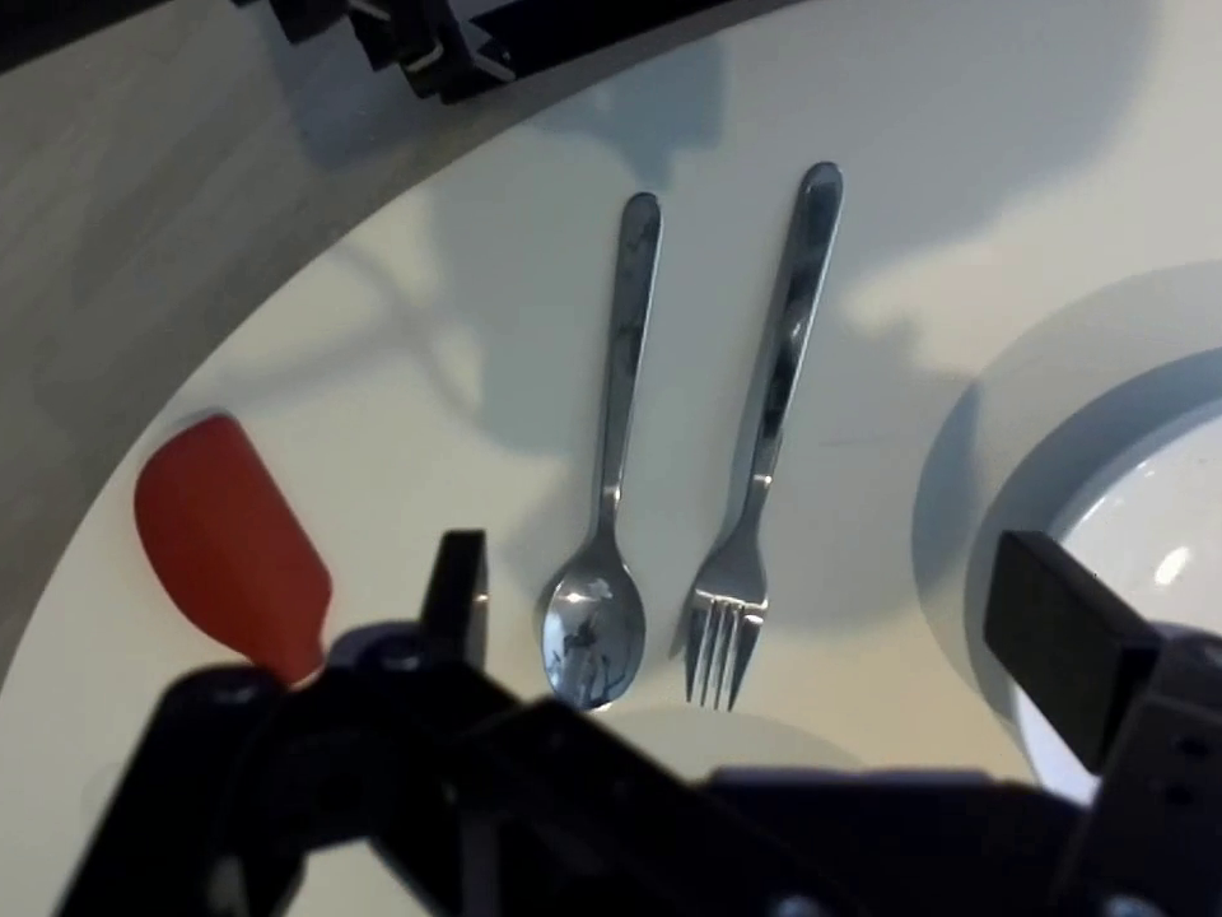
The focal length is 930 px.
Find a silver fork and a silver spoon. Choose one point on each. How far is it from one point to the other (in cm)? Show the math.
Silver fork: at (726, 606), depth ≈ 34.9 cm
Silver spoon: at (596, 606), depth ≈ 35.6 cm
Difference across the image ≈ 4.8 cm
Depth difference = 35.6 - 34.9 = 0.7 cm
Straight-line distance = √(difference across the image² + depth difference²) = √(4.8² + 0.7²) = 4.9 cm
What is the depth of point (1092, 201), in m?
0.288
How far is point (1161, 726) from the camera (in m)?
0.094
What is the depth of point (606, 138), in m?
0.305
